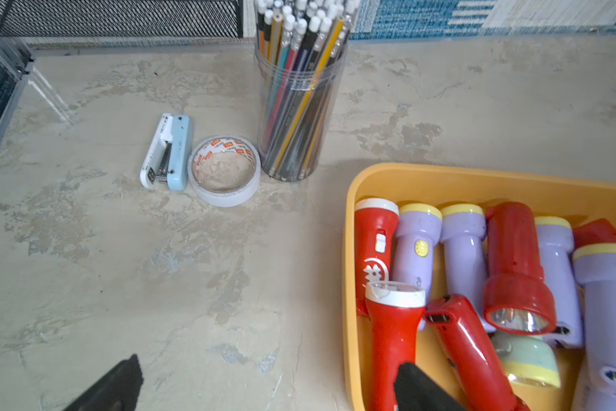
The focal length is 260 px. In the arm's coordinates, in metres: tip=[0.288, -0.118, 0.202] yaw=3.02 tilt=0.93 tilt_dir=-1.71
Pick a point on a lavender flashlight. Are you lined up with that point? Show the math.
Lavender flashlight: pixel (553, 228)
Going straight down, the gripper lands at: (267, 372)
Gap right in the image ≈ 0.304 m
Gap up in the image ≈ 0.125 m
Image right, in the arm's axes = (cos(yaw), sin(yaw)) = (cos(3.02), sin(3.02)) = (-0.993, 0.121)
Image up, in the arm's axes = (-sin(yaw), cos(yaw)) = (-0.121, -0.993)
Move = gap right × image right + gap up × image up = 0.304 × (-0.993, 0.121) + 0.125 × (-0.121, -0.993) = (-0.317, -0.087) m
Target = tip + move = (0.288, -0.118) + (-0.317, -0.087) = (-0.029, -0.205) m
Distance to move = √((-0.317)² + (-0.087)²) = 0.329 m
Lined up (within 0.02 m)? 0.329 ≥ 0.02, so no
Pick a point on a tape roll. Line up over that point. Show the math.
Tape roll: pixel (225, 197)
Going straight down, the gripper lands at: (267, 372)
Gap right in the image ≈ -0.050 m
Gap up in the image ≈ 0.172 m
Image right, in the arm's axes = (cos(yaw), sin(yaw)) = (cos(3.02), sin(3.02)) = (-0.993, 0.121)
Image up, in the arm's axes = (-sin(yaw), cos(yaw)) = (-0.121, -0.993)
Move = gap right × image right + gap up × image up = -0.050 × (-0.993, 0.121) + 0.172 × (-0.121, -0.993) = (0.029, -0.177) m
Target = tip + move = (0.288, -0.118) + (0.029, -0.177) = (0.317, -0.295) m
Distance to move = √(0.029² + (-0.177)²) = 0.179 m
Lined up already (within 0.02 m)? 0.179 ≥ 0.02, so no
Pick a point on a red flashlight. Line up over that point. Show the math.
Red flashlight: pixel (519, 302)
Going straight down, the gripper lands at: (267, 372)
Gap right in the image ≈ 0.212 m
Gap up in the image ≈ 0.047 m
Image right, in the arm's axes = (cos(yaw), sin(yaw)) = (cos(3.02), sin(3.02)) = (-0.993, 0.121)
Image up, in the arm's axes = (-sin(yaw), cos(yaw)) = (-0.121, -0.993)
Move = gap right × image right + gap up × image up = 0.212 × (-0.993, 0.121) + 0.047 × (-0.121, -0.993) = (-0.216, -0.021) m
Target = tip + move = (0.288, -0.118) + (-0.216, -0.021) = (0.072, -0.139) m
Distance to move = √((-0.216)² + (-0.021)²) = 0.217 m
Lined up already (within 0.02 m)? 0.217 ≥ 0.02, so no
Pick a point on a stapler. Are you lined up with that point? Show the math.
Stapler: pixel (165, 164)
Going straight down, the gripper lands at: (267, 372)
Gap right in the image ≈ -0.127 m
Gap up in the image ≈ 0.217 m
Image right, in the arm's axes = (cos(yaw), sin(yaw)) = (cos(3.02), sin(3.02)) = (-0.993, 0.121)
Image up, in the arm's axes = (-sin(yaw), cos(yaw)) = (-0.121, -0.993)
Move = gap right × image right + gap up × image up = -0.127 × (-0.993, 0.121) + 0.217 × (-0.121, -0.993) = (0.100, -0.231) m
Target = tip + move = (0.288, -0.118) + (0.100, -0.231) = (0.388, -0.349) m
Distance to move = √(0.100² + (-0.231)²) = 0.252 m
Lined up (within 0.02 m)? 0.252 ≥ 0.02, so no
